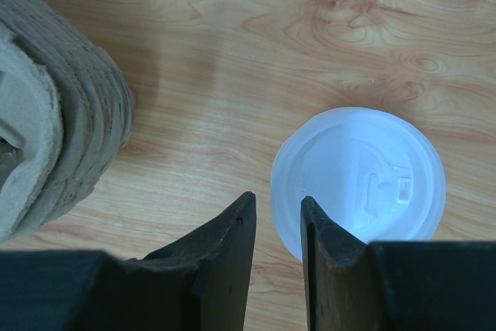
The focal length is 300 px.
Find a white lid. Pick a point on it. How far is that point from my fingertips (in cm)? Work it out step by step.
Where the fingertips would meet: at (277, 199), depth ≈ 14.9 cm
White lid: at (357, 160), depth ≈ 16.0 cm
Forward = object depth - fingertip depth = 16.0 - 14.9 = 1.1 cm
Right of the fingertips ≈ 4.3 cm
Down from the fingertips ≈ -2.0 cm
Straight-line distance = √(forward² + right² + down²) = √(1.1² + 4.3² + (-2.0)²) = 4.9 cm
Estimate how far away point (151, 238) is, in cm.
21.6
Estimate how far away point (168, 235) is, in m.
0.214
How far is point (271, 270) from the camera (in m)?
0.215
